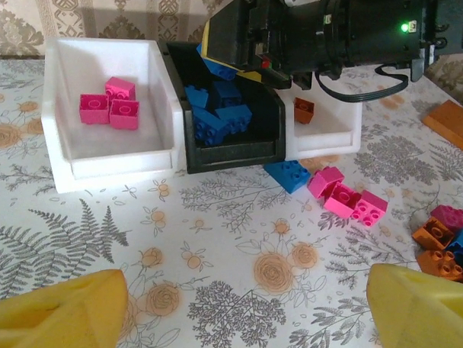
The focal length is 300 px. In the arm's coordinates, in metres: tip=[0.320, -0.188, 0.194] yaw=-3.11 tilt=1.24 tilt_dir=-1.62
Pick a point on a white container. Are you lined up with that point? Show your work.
White container: at (87, 66)
Where the gripper would land if it went straight down: below the image
Error right in the image ≈ -0.168 m
Error up in the image ≈ 0.301 m
Image right, in the arm's axes = (cos(yaw), sin(yaw)) = (cos(-3.11), sin(-3.11)) = (-1.000, -0.032)
Image up, in the arm's axes = (-sin(yaw), cos(yaw)) = (0.032, -1.000)
Move = error right × image right + error up × image up = -0.168 × (-1.000, -0.032) + 0.301 × (0.032, -1.000) = (0.178, -0.296) m
Goal = tip + move = (0.320, -0.188) + (0.178, -0.296) = (0.498, -0.484) m
Distance to move = √(0.178² + (-0.296)²) = 0.345 m
Lined up (within 0.02 m)? 0.345 ≥ 0.02, so no
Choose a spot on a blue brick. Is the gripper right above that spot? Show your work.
Blue brick: at (289, 174)
Where the gripper would land if it went straight down: below the image
Error right in the image ≈ 0.091 m
Error up in the image ≈ 0.207 m
Image right, in the arm's axes = (cos(yaw), sin(yaw)) = (cos(-3.11), sin(-3.11)) = (-1.000, -0.032)
Image up, in the arm's axes = (-sin(yaw), cos(yaw)) = (0.032, -1.000)
Move = error right × image right + error up × image up = 0.091 × (-1.000, -0.032) + 0.207 × (0.032, -1.000) = (-0.084, -0.210) m
Goal = tip + move = (0.320, -0.188) + (-0.084, -0.210) = (0.236, -0.398) m
Distance to move = √((-0.084)² + (-0.210)²) = 0.226 m
Lined up (within 0.02 m)? 0.226 ≥ 0.02, so no
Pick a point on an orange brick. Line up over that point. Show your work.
Orange brick: at (433, 236)
Where the gripper would land if it went straight down: below the image
Error right in the image ≈ 0.264 m
Error up in the image ≈ 0.146 m
Image right, in the arm's axes = (cos(yaw), sin(yaw)) = (cos(-3.11), sin(-3.11)) = (-1.000, -0.032)
Image up, in the arm's axes = (-sin(yaw), cos(yaw)) = (0.032, -1.000)
Move = error right × image right + error up × image up = 0.264 × (-1.000, -0.032) + 0.146 × (0.032, -1.000) = (-0.259, -0.154) m
Goal = tip + move = (0.320, -0.188) + (-0.259, -0.154) = (0.061, -0.342) m
Distance to move = √((-0.259)² + (-0.154)²) = 0.301 m
Already lined up (within 0.02 m)? 0.301 ≥ 0.02, so no
